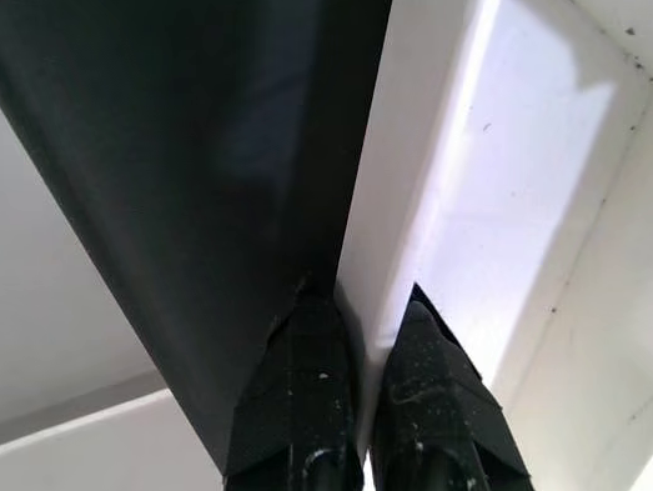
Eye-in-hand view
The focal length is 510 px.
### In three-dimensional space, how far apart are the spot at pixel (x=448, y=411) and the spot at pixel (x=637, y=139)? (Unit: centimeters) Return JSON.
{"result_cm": 14.3}

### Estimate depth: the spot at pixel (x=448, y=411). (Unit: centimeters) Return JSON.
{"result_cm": 6.4}

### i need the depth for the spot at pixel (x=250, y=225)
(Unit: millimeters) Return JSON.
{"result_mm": 102}

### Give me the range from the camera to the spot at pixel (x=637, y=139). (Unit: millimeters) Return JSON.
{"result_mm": 167}

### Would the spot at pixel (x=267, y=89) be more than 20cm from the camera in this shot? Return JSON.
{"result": false}

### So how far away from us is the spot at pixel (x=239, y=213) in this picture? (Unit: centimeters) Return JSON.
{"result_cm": 10.3}

